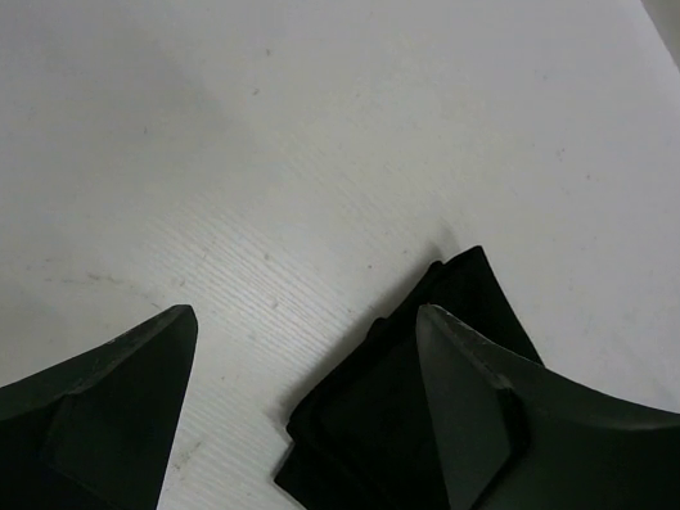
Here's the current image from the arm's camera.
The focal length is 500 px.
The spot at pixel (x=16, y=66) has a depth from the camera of 20.3 cm.
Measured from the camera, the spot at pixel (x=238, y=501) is 24.9 cm away.
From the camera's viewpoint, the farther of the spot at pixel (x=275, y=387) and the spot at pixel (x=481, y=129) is the spot at pixel (x=481, y=129).
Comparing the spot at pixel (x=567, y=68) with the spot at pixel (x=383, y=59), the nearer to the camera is the spot at pixel (x=383, y=59).
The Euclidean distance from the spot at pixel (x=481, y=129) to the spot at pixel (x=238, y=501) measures 28.2 cm.
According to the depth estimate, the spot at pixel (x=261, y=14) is 26.5 cm from the camera.
